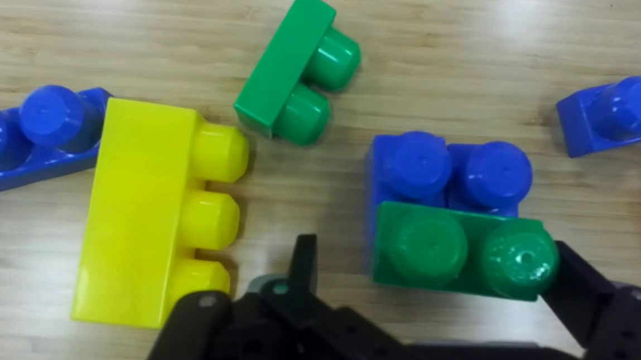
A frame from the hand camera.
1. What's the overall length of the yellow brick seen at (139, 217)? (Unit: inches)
Estimated 3.7 in.
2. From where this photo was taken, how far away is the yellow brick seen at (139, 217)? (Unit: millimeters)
Roughly 173 mm.
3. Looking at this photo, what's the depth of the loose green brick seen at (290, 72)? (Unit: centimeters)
About 18.0 cm.
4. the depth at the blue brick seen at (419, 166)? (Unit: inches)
That's 6.0 in.
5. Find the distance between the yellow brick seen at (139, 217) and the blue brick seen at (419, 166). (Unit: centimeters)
roughly 11.8 cm
